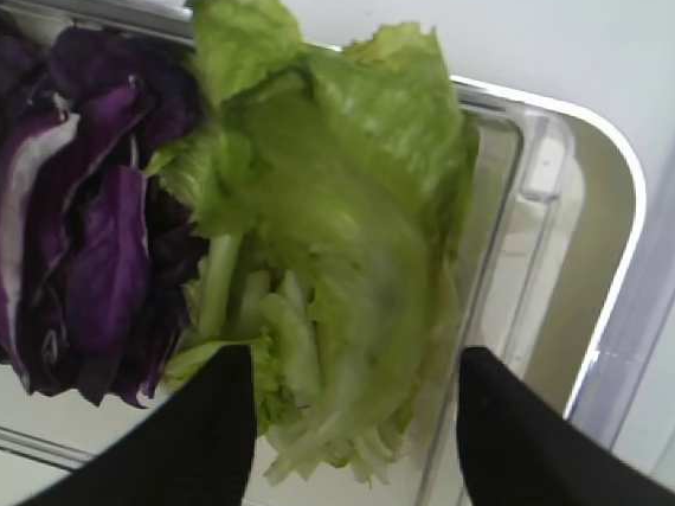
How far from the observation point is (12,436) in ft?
0.815

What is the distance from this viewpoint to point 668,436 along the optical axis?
203 mm

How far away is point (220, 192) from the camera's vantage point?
0.119 metres

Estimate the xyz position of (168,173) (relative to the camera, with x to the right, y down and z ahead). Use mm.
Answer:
(-51, -24, 177)

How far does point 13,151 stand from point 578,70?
0.552 ft

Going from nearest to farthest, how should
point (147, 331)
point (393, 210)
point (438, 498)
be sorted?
point (393, 210), point (147, 331), point (438, 498)

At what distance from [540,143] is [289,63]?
0.206 feet

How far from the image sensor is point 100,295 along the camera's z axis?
184 millimetres

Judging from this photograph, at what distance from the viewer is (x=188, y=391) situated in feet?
0.319

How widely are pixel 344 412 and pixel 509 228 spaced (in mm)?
75

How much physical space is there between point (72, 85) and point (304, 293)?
0.093 metres

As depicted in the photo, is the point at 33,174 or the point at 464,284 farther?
the point at 464,284

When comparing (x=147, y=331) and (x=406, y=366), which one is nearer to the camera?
(x=406, y=366)

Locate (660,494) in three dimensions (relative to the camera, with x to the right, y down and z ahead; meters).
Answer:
(0.038, 0.028, 0.069)

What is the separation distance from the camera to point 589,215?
183 mm

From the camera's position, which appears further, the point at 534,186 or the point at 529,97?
the point at 529,97

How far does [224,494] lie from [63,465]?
0.181 meters

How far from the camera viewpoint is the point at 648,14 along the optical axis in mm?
169

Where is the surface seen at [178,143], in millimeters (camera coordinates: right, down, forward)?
(-47, -32, 173)

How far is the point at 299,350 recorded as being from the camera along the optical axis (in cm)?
18.1

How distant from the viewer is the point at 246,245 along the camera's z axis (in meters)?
0.175

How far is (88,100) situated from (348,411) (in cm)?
12.1

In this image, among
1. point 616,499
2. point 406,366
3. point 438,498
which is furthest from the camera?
point 438,498
